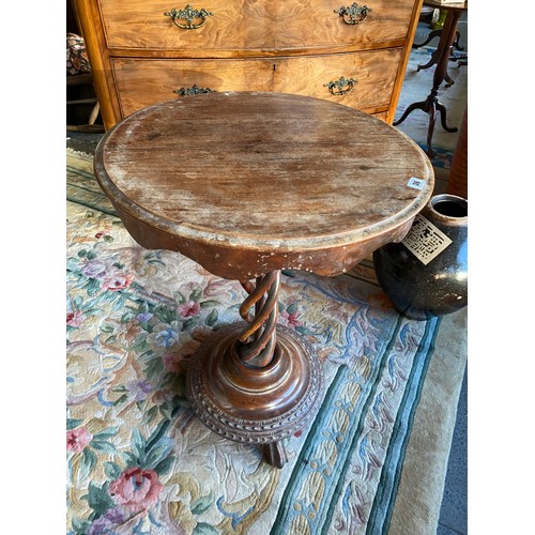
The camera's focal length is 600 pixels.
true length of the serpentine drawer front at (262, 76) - 0.8 metres
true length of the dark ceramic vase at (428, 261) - 0.3 metres
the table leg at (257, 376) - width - 0.3 metres
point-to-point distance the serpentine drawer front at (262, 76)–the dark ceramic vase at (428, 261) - 0.7 metres
